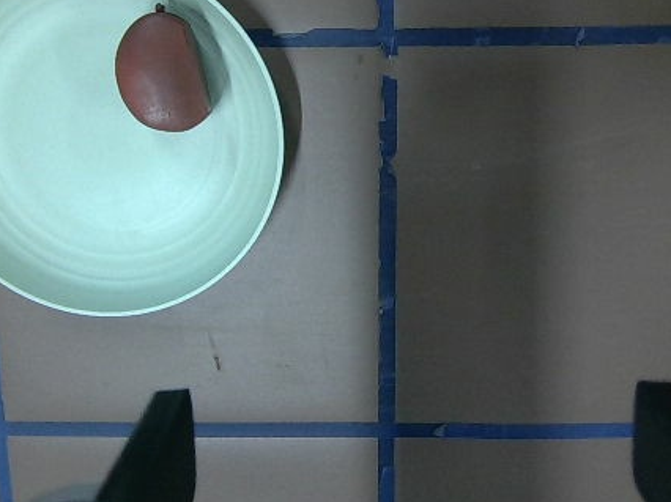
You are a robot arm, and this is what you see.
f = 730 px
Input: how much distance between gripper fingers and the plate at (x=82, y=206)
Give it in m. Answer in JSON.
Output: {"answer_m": 0.312}
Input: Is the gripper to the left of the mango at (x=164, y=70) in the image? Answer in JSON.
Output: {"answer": false}
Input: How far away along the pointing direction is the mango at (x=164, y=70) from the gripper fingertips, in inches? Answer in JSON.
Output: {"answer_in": 8.4}
